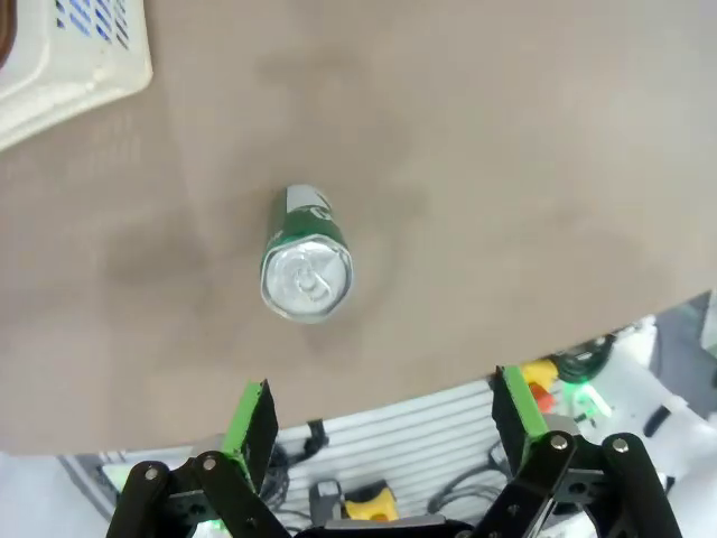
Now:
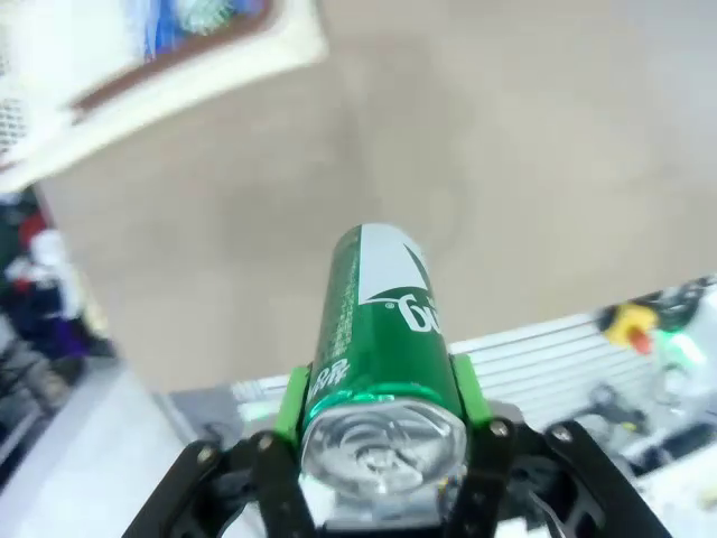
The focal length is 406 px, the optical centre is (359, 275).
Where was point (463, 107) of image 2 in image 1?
[306, 145]
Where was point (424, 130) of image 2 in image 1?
[256, 176]
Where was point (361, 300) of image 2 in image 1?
moved
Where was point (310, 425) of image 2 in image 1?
moved
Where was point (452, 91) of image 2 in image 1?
[293, 126]
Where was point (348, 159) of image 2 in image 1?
[168, 213]
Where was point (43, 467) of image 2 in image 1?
out of view
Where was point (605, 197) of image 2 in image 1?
[492, 252]
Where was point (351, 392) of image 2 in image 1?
moved
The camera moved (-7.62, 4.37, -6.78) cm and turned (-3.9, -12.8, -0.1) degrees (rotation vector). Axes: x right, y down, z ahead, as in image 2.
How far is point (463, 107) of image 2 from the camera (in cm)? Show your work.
Same point in image 1: (306, 145)
Lens distortion: too large to triangulate
Depth by eye ≈ 37.5 cm
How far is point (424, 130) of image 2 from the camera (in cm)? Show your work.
Same point in image 1: (256, 176)
Lens distortion: too large to triangulate
Depth by eye ≈ 38.7 cm
